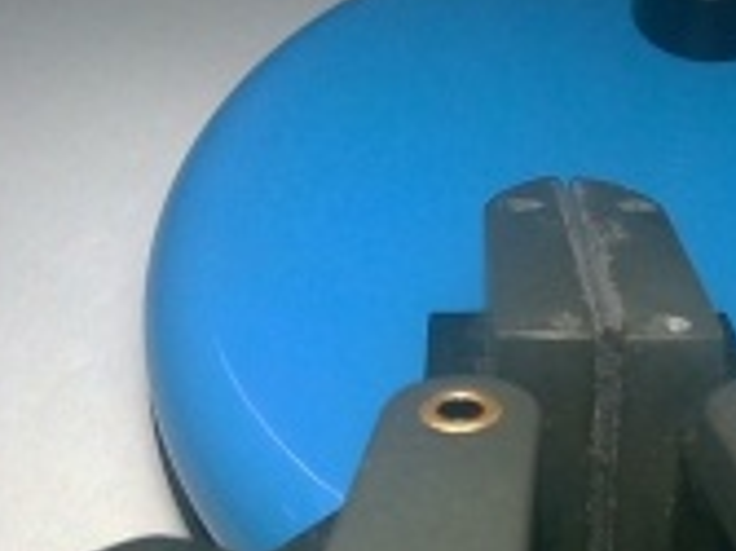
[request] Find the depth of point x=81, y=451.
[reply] The depth is 14.2 centimetres.
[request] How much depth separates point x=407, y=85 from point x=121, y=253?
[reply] The gap is 2.2 centimetres.
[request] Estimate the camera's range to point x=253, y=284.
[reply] 12.4 centimetres or so.
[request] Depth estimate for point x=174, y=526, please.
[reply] I'd estimate 13.3 centimetres.
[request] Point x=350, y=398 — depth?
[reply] 11.2 centimetres.
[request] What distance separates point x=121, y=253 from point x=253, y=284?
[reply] They're about 4.8 centimetres apart.
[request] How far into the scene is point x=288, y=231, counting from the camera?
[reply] Around 12.9 centimetres.
